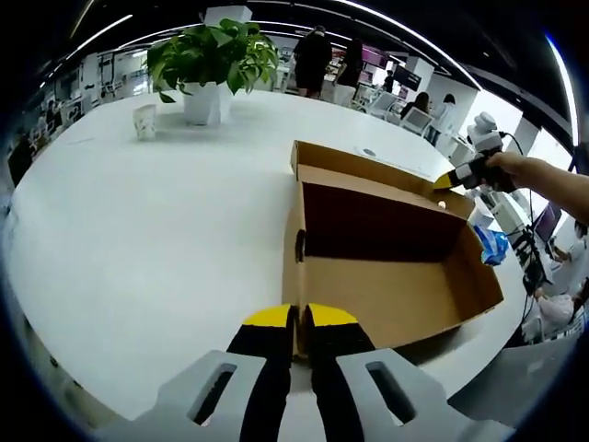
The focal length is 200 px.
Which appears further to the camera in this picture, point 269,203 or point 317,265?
point 269,203

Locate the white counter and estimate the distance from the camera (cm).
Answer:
[137,239], 19.0 cm

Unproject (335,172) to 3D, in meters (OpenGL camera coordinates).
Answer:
(0.058, 0.079, -0.322)

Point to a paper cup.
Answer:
(144, 122)

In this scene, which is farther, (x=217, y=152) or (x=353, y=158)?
(x=217, y=152)

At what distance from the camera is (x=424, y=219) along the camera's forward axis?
8.72 inches

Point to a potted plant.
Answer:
(213, 60)

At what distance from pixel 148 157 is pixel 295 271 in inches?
16.02

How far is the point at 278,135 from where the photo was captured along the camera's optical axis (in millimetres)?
463

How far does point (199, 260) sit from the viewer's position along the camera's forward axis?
0.202 meters

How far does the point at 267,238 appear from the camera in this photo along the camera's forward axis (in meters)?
0.245

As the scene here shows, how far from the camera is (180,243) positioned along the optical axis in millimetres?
208

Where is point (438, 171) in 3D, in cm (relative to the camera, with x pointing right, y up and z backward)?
(55.7, 19.2, -62.9)

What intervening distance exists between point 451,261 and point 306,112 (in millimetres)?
683

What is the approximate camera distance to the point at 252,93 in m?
0.782

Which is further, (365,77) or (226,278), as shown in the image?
(365,77)

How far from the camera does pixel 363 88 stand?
10.371 ft

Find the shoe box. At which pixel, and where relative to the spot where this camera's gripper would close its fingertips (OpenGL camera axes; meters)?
[396,276], offset (0.126, -0.024, -0.099)

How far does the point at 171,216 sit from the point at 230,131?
30.3cm

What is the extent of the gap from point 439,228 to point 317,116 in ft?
1.991

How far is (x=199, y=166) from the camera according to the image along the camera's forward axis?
1.038 feet
